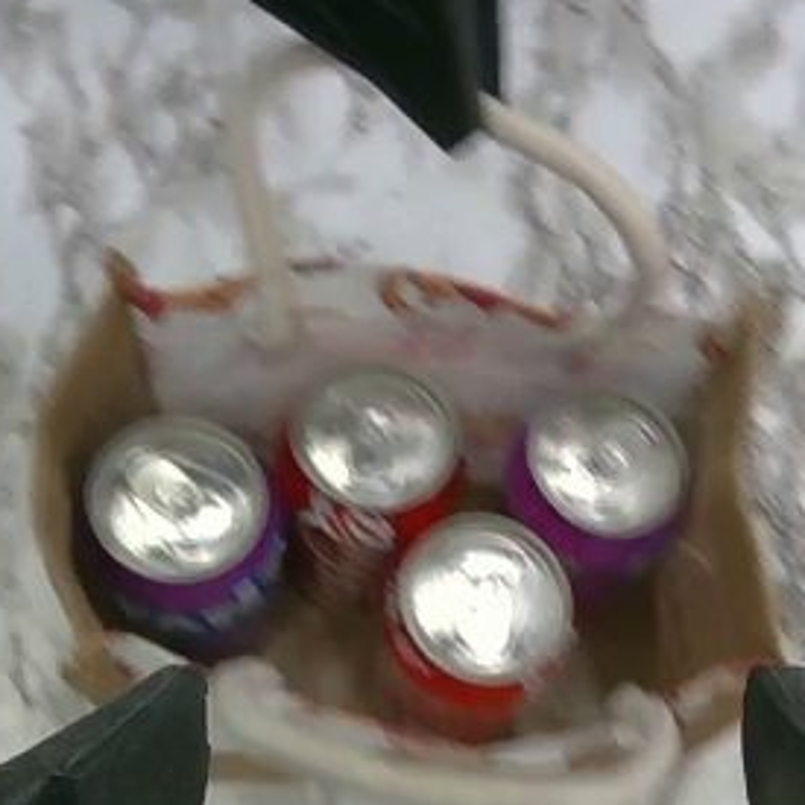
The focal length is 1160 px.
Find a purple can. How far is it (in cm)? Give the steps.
Position in the image: (182, 507)
Opposite edges: (95, 537), (282, 537)
Apparent size = 282 − 95 = 187 px
Physical size ≈ 5.7 cm
Depth = focal length × physical size / apparent size = 1160 × 5.7 / 187 = 35.4 cm
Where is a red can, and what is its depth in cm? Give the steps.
Position in the image: (370, 472)
Opposite edges: (284, 497), (464, 471)
Apparent size = √((464 − 284)² + (497 − 471)²) = 182 px
Physical size ≈ 6.0 cm
Depth = focal length × physical size / apparent size = 1160 × 6.0 / 182 = 38.2 cm
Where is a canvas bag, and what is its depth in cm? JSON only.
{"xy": [226, 349], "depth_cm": 38.0}
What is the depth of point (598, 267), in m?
0.554
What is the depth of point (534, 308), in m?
0.369
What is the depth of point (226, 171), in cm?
53.5
